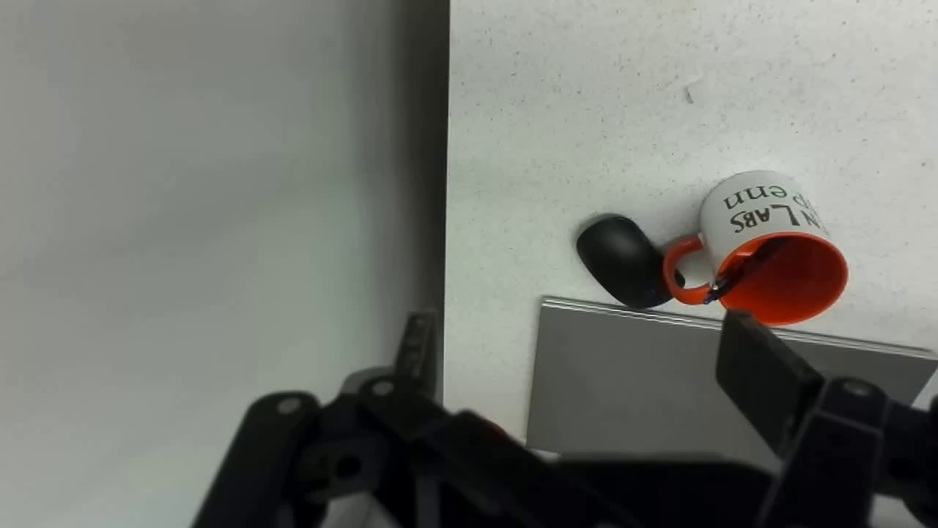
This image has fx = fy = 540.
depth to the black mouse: 48.8 cm.
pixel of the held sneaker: No held sneaker in view.
